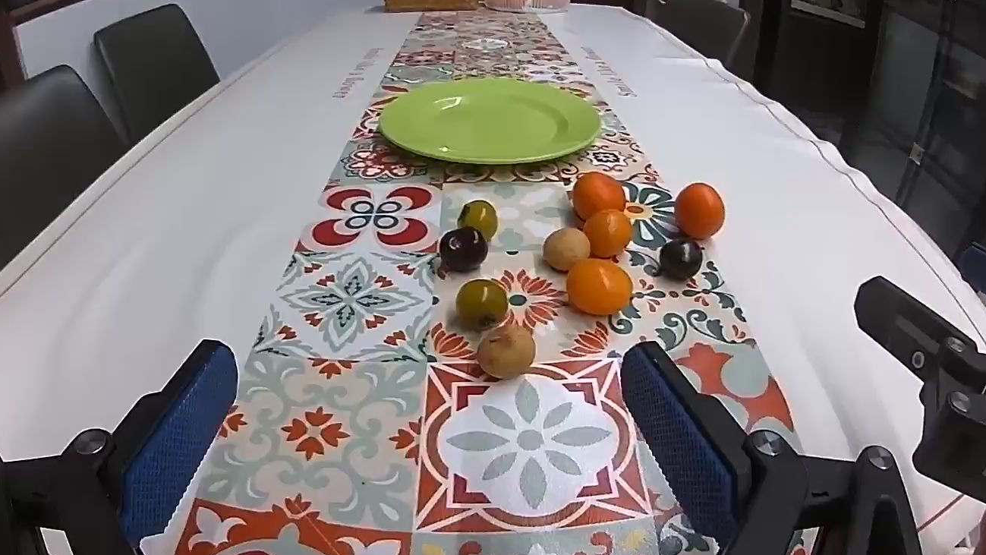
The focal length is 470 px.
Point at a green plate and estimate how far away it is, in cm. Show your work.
Location: (491, 118)
Opposite edges: (380, 121), (600, 121)
Span in pixels = 600 - 380 = 220 px
True span ≈ 21.7 cm
Distance from the camera = focal length · true span / span in pixels = 470 · 21.7 / 220 = 46.4 cm
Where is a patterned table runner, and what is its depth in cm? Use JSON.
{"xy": [394, 509], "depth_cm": 16.2}
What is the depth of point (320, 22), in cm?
112.6
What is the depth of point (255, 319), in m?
0.259
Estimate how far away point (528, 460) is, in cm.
17.8
